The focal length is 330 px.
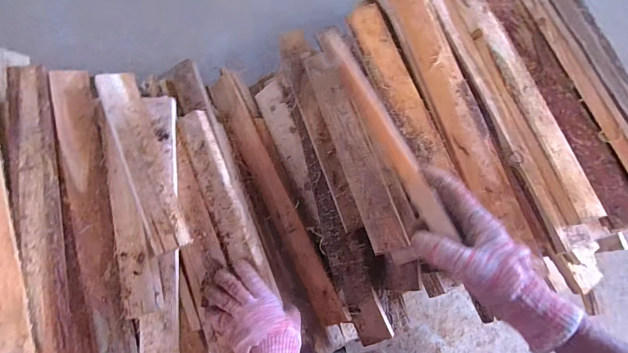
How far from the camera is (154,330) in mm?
493

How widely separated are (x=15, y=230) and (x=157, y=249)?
19.0 centimetres

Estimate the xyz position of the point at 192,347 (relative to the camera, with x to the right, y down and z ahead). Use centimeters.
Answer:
(-19.3, 27.3, 52.5)

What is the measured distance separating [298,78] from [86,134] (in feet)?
1.186

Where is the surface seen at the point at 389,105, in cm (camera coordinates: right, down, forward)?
(11.6, -10.8, 50.7)

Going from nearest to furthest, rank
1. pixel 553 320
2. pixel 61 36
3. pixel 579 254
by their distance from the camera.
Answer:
pixel 553 320
pixel 579 254
pixel 61 36

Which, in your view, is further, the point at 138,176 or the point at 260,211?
the point at 260,211

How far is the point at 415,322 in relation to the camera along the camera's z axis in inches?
37.86

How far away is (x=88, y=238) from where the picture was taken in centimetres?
49.1

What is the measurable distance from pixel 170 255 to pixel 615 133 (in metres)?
0.703

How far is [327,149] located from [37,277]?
45.5 cm

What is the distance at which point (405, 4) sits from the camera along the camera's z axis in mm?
526

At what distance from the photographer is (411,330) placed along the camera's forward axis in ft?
3.136

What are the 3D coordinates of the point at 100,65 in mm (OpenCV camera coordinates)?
(-763, -398, 1180)

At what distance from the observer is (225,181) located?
0.538 metres

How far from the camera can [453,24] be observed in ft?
1.747

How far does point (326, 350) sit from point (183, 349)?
230mm

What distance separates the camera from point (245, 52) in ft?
4.161

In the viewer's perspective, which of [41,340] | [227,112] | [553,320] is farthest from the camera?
[227,112]

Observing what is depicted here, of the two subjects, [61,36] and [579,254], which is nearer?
[579,254]

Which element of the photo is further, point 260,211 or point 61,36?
point 61,36

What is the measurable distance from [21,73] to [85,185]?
0.661ft

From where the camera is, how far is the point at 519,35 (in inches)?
22.17
